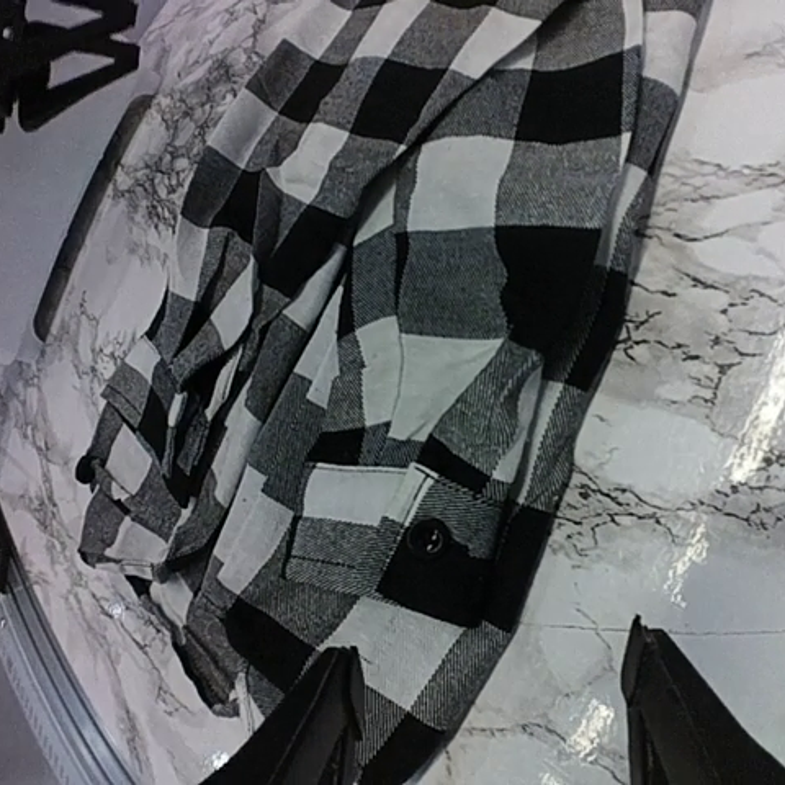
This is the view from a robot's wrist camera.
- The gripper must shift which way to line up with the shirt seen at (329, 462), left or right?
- left
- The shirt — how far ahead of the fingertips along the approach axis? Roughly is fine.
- 10 cm
